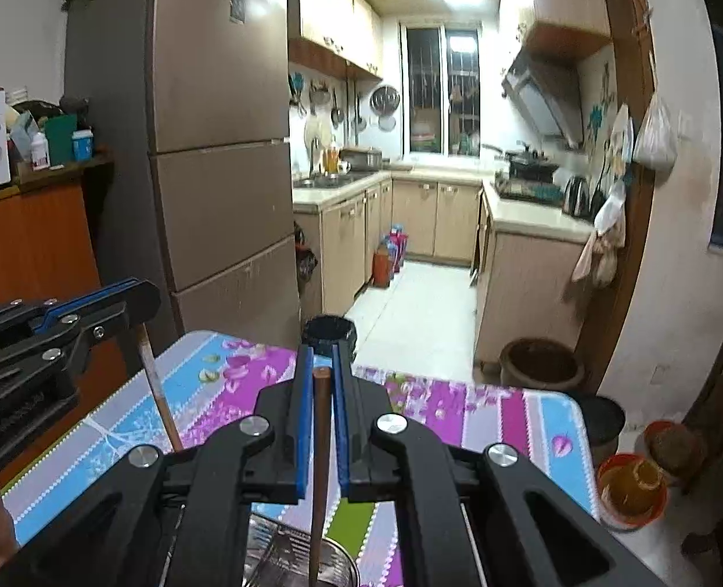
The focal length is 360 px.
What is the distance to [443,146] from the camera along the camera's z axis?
318.3 centimetres

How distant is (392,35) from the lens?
8.936 ft

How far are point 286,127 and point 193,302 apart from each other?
2.172 ft

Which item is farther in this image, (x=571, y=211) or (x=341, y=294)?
(x=341, y=294)

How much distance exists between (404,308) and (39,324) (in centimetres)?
233.5

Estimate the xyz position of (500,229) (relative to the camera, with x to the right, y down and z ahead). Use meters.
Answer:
(0.591, -0.261, 1.404)

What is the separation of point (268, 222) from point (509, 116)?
2672 mm

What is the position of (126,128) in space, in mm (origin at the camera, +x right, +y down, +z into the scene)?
(-581, -412, 678)

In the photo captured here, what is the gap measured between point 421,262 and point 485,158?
1.18m

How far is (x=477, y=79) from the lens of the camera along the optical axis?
9.232 feet

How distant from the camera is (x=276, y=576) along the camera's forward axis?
254 millimetres

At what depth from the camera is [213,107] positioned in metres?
0.77

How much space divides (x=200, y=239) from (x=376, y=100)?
2.80 m

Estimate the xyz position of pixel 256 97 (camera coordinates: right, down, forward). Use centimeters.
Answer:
(-30.3, -58.6, 91.6)

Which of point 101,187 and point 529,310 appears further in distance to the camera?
point 529,310

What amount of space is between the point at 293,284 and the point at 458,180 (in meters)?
1.96

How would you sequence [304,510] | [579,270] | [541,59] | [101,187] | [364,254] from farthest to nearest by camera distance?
[364,254]
[541,59]
[579,270]
[101,187]
[304,510]

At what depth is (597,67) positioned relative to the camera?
3.919ft

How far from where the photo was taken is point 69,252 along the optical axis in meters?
0.69

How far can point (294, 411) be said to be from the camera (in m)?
0.08

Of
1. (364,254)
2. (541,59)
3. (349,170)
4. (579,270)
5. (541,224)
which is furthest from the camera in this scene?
(349,170)

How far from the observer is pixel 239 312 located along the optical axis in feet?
3.47

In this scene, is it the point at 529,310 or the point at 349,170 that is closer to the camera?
the point at 529,310
